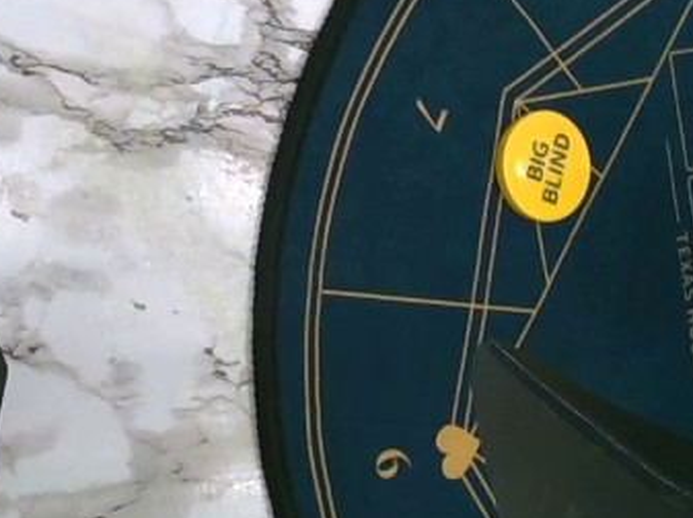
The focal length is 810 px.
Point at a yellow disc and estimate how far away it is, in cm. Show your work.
Location: (541, 165)
Edges: (543, 112), (543, 220)
Apparent span = 220 - 112 = 108 px
Real span ≈ 4.9 cm
Depth = focal length × real span / apparent span = 810 × 4.9 / 108 = 36.8 cm
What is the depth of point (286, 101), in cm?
32.6
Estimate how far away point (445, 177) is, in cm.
35.0
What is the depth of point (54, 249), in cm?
29.2
